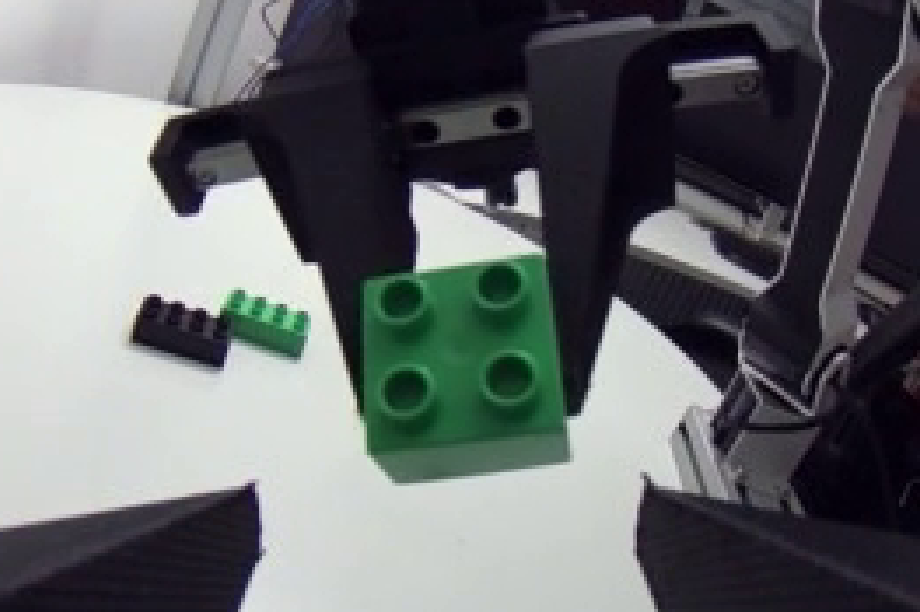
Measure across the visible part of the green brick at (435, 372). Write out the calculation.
Real size ≈ 3.1 cm
Edges: (360, 382), (558, 356)
Size in pixels = √((558 - 360)² + (382 - 356)²) = 200 px
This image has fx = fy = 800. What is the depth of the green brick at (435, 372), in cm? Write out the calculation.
Depth = focal length × real size / size in pixels = 800 × 3.1 / 200 = 12.4 cm
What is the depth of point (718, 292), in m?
1.557
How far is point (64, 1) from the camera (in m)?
0.999
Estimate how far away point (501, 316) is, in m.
0.125
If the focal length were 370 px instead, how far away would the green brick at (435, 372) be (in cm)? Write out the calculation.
Depth = focal length × real size / size in pixels = 370 × 3.1 / 200 = 5.7 cm
